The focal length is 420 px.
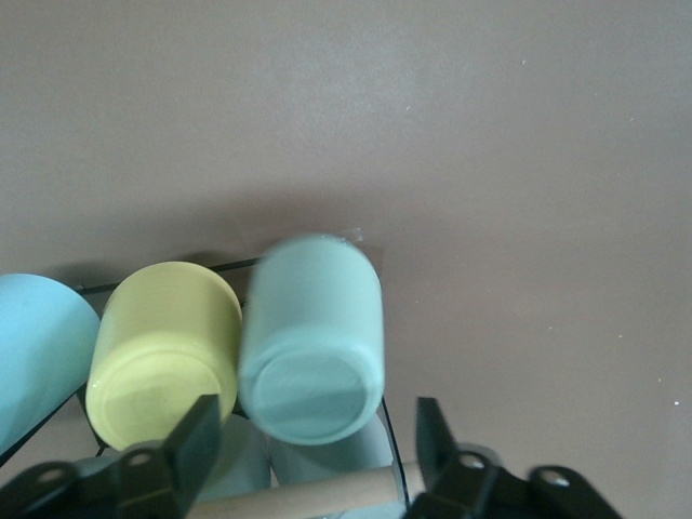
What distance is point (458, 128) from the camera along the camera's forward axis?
0.303 m

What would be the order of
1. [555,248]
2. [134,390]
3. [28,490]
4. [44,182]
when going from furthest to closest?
[555,248] → [44,182] → [134,390] → [28,490]

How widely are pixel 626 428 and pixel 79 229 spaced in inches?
19.62

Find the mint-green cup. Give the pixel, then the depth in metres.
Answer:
[311, 341], 0.159 metres

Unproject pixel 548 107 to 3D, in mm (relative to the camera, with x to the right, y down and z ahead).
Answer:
(147, -113, 305)

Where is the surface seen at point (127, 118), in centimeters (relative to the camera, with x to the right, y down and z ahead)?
(-14.9, -9.6, 27.9)

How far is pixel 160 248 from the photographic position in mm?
304

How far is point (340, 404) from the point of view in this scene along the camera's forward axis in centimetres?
16.7

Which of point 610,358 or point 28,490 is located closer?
point 28,490

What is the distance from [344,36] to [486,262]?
0.196m

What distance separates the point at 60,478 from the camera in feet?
0.334

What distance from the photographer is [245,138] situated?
290 mm

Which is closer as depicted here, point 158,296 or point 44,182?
point 158,296

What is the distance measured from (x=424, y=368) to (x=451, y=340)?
3.3cm

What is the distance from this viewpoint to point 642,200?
1.090ft

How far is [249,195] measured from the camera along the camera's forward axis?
0.301m

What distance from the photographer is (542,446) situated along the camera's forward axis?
38.7 cm

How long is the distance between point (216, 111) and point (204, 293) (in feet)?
0.479
